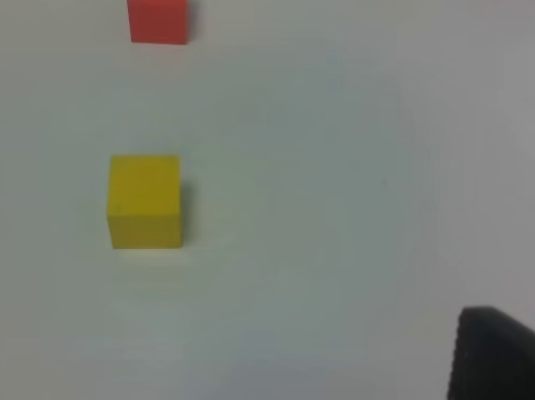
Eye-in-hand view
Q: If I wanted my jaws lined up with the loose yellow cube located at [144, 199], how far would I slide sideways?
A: About 1.8 centimetres to the left, I think.
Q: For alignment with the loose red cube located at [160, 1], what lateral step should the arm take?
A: That's 0.8 centimetres to the left.
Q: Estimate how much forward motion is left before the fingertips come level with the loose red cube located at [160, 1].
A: Close to 36.3 centimetres.
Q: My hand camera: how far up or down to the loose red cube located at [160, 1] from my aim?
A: Target offset 0.8 centimetres up.
